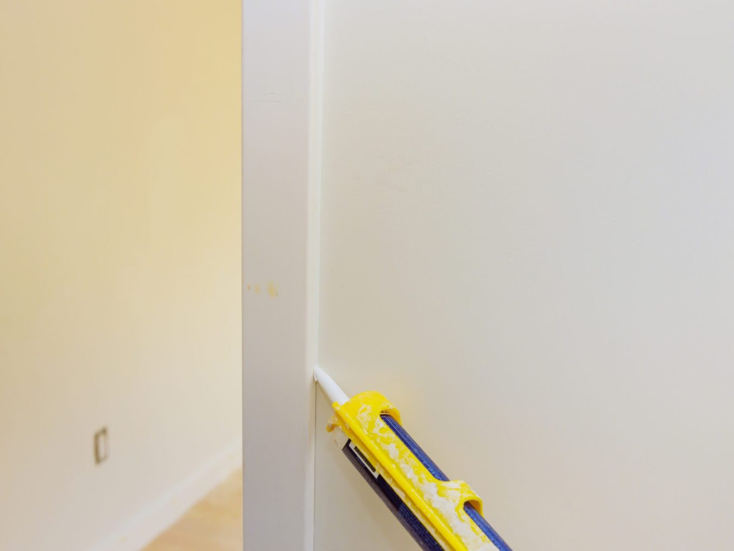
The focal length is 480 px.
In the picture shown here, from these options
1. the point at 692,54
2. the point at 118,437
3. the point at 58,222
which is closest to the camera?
the point at 692,54

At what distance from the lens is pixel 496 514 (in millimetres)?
531

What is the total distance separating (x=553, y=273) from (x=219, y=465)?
77.8 inches

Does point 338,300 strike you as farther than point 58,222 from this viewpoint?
No

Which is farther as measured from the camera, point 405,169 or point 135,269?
point 135,269

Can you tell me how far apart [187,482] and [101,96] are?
1.44 metres

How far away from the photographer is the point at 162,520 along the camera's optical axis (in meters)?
1.74

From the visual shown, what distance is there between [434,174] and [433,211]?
1.5 inches

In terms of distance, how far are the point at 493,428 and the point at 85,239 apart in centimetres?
130

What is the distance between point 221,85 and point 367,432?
1.75 meters

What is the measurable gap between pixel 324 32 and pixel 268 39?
6 centimetres

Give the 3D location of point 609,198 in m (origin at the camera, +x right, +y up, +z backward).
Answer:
(0.23, 0.07, -0.46)

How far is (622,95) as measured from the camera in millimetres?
443

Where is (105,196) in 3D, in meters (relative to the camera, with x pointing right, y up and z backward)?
(-0.77, 0.23, -1.41)

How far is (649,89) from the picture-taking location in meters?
0.43

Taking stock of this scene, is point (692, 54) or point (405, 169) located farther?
point (405, 169)

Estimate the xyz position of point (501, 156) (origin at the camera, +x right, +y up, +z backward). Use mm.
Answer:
(138, 122, -489)

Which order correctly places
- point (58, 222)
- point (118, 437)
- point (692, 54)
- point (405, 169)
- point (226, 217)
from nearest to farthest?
point (692, 54) < point (405, 169) < point (58, 222) < point (118, 437) < point (226, 217)

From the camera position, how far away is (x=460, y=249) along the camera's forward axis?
51 cm

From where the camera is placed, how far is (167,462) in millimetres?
1780

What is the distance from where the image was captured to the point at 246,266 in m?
0.59

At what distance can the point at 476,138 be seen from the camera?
50 centimetres

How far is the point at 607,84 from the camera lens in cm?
45
